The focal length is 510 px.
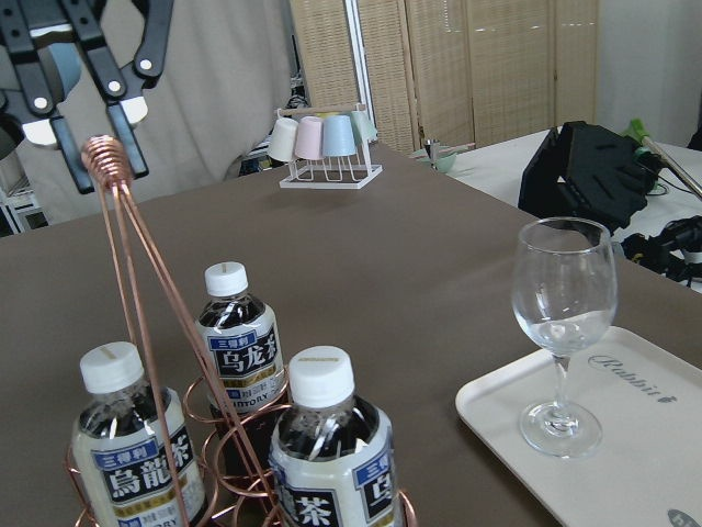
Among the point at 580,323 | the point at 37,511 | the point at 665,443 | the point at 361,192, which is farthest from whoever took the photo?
the point at 361,192

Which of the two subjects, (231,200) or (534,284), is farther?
(231,200)

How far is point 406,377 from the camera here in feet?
1.85

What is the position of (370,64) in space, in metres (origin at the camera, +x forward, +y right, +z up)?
(1.824, 0.064, 0.710)

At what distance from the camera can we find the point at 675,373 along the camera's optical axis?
1.639ft

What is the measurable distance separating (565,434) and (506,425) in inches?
2.04

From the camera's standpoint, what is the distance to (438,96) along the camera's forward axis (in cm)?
200.6

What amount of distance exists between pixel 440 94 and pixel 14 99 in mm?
1939

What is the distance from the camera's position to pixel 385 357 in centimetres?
60.0

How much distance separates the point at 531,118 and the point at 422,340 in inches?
79.08

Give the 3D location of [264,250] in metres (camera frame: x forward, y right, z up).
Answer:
(0.929, -0.160, 0.020)

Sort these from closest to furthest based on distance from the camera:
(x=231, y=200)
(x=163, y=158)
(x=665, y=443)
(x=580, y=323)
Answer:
(x=580, y=323), (x=665, y=443), (x=231, y=200), (x=163, y=158)

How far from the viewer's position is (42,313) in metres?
0.85

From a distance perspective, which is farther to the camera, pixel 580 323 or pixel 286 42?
pixel 286 42

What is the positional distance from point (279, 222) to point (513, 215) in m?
0.46

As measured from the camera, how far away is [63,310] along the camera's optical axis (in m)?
0.85

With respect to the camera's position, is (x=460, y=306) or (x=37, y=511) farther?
(x=460, y=306)

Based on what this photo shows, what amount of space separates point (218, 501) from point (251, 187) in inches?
38.58

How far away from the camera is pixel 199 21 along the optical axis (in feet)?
5.64

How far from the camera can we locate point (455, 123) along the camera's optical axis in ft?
7.00

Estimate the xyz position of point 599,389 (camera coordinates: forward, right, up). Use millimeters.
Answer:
(499, 243, -125)

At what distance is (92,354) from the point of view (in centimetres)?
28.4

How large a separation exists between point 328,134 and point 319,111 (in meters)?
0.10
